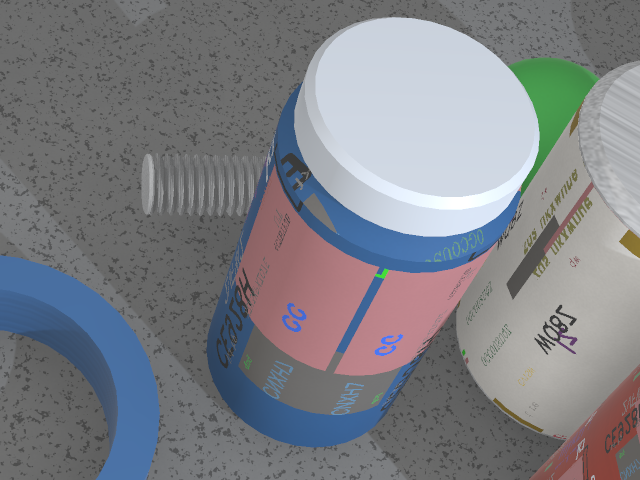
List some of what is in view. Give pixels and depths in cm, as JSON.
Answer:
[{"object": "jar", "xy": [367, 226], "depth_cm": 28.4}]

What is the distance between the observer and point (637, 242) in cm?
31.7

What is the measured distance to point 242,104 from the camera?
447 mm

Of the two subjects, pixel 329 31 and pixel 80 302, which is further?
pixel 329 31

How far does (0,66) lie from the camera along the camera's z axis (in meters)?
0.430

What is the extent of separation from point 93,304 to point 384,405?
3.57 inches

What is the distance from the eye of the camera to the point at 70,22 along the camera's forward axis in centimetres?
44.9

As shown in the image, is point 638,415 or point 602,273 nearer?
point 638,415

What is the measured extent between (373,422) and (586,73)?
0.142 m

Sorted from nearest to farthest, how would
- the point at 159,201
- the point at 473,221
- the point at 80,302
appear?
1. the point at 473,221
2. the point at 80,302
3. the point at 159,201

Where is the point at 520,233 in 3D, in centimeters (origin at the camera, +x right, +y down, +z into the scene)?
(5.9, -0.2, 36.3)

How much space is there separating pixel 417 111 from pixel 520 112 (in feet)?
0.086

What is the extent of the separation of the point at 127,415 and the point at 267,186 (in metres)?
0.083

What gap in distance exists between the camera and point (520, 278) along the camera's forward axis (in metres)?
0.363

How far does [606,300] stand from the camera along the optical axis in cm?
33.7

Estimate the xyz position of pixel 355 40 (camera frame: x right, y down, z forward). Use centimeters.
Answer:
(0.8, -4.8, 29.3)

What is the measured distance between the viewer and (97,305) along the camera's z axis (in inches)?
14.17

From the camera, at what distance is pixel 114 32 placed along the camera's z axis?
17.77 inches
